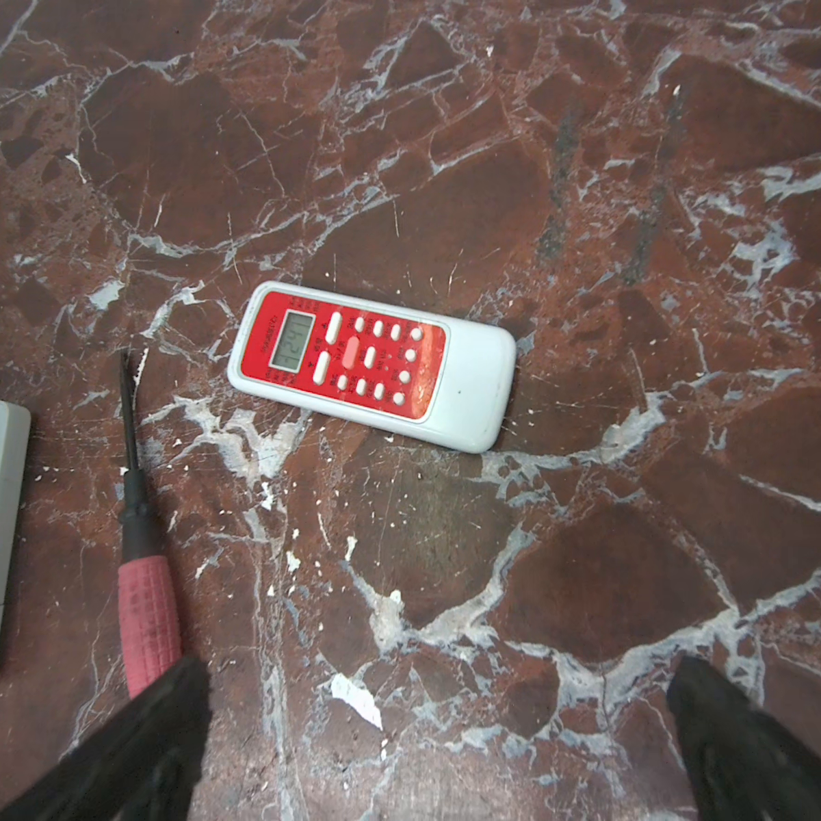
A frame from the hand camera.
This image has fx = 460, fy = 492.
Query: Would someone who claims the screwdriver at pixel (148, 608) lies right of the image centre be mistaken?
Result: yes
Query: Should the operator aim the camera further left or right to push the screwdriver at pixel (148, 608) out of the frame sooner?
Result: right
